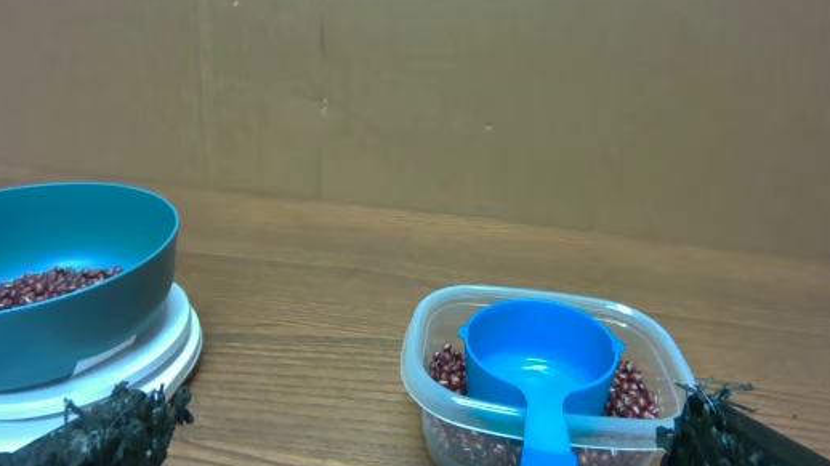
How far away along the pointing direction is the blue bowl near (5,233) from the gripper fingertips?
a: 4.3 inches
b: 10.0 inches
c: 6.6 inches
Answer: b
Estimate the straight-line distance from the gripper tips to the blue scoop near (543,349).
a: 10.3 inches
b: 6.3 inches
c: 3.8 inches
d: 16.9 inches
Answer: a
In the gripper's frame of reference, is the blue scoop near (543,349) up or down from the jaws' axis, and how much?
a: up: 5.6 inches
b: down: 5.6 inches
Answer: b
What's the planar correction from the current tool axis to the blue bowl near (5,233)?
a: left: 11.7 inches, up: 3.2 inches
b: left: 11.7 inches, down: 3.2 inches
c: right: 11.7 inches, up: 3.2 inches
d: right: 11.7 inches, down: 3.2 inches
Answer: b
